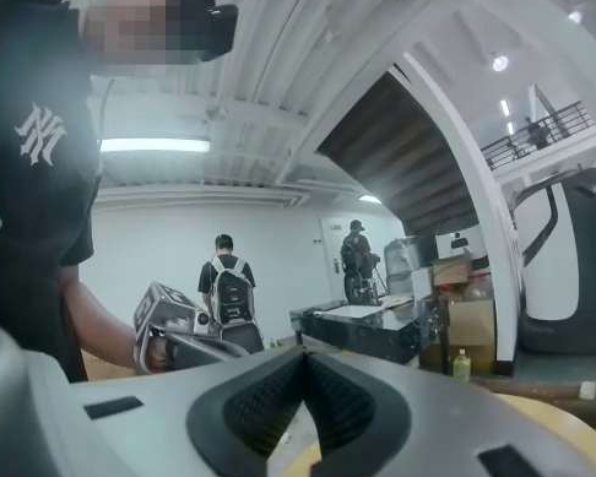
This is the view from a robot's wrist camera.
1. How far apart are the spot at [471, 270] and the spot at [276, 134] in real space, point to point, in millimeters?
2519 millimeters
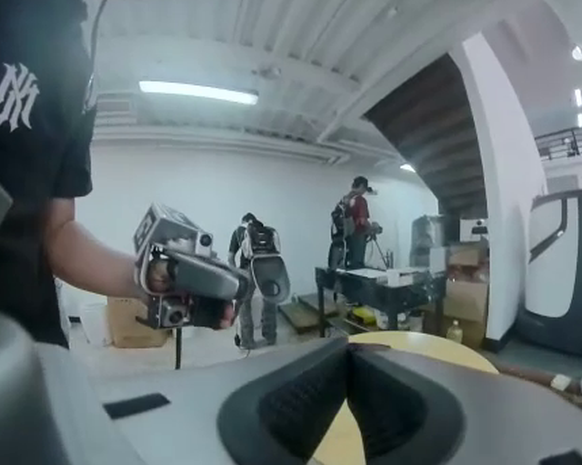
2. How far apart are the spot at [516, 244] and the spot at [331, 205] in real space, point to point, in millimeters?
2919 millimeters
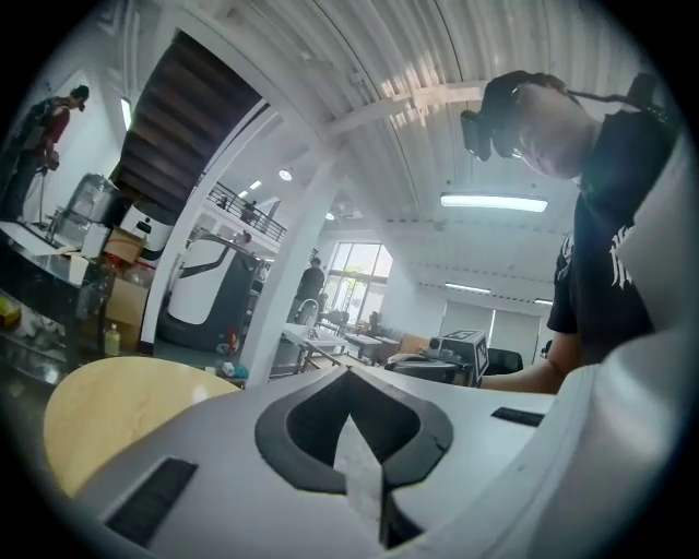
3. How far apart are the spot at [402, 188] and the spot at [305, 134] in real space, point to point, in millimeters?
1393 millimeters
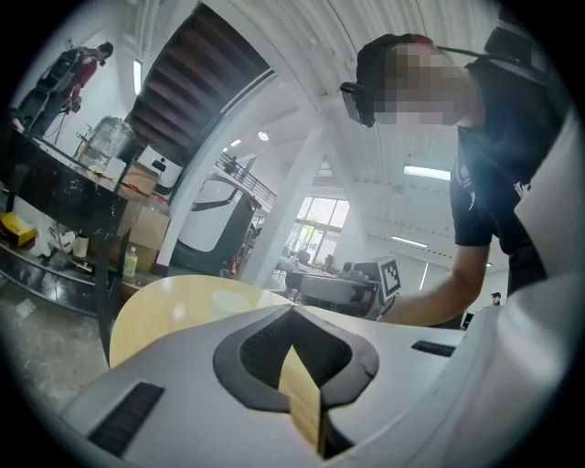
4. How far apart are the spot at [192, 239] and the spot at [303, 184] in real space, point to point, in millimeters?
1321 millimeters
